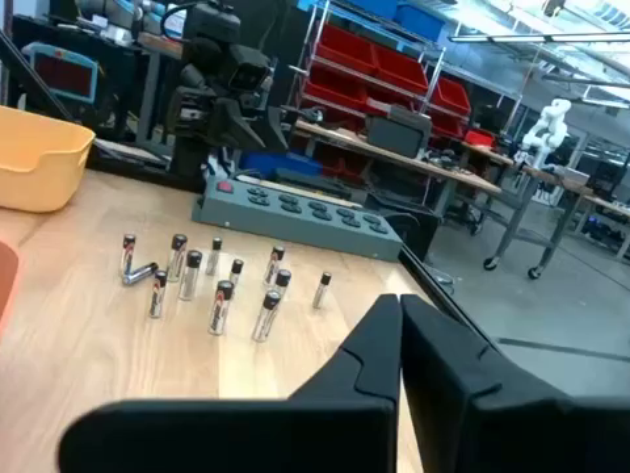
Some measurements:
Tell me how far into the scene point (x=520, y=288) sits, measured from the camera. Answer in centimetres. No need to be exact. Point (x=520, y=288) sits about 339 centimeters away.
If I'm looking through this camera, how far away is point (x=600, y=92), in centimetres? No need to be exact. Looks like 469 centimeters.
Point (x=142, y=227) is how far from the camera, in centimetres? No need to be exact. I'd say 55 centimeters.
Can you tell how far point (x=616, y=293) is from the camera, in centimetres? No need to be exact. Point (x=616, y=293) sits about 413 centimeters away.
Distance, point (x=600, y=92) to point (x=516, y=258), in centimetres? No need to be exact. Looks like 240 centimeters.
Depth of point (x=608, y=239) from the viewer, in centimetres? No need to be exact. Estimated at 534 centimeters.
